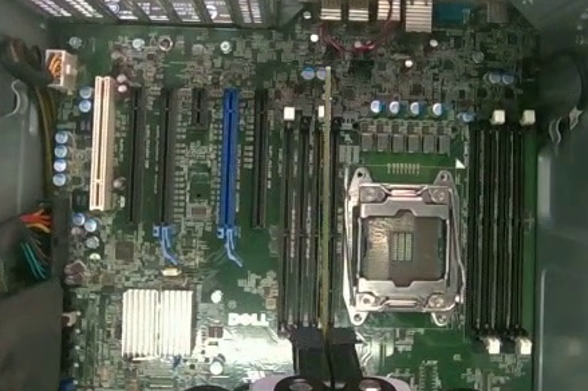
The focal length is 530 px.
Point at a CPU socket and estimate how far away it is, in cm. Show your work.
Position in the image: (401, 248)
Endpoints: (403, 310), (405, 184)
Size in the image = √((405 − 403)² + (310 − 184)²) = 126 px
True size ≈ 8.3 cm
Depth = focal length × true size / size in the image = 530 × 8.3 / 126 = 34.9 cm
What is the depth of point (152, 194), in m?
0.349
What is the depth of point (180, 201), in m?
0.350
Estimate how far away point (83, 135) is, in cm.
34.9
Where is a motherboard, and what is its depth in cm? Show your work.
Position in the image: (264, 182)
Endpoints: (70, 231), (535, 201)
Size in the image = √((535 − 70)² + (231 − 201)²) = 466 px
True size ≈ 30.7 cm
Depth = focal length × true size / size in the image = 530 × 30.7 / 466 = 34.9 cm
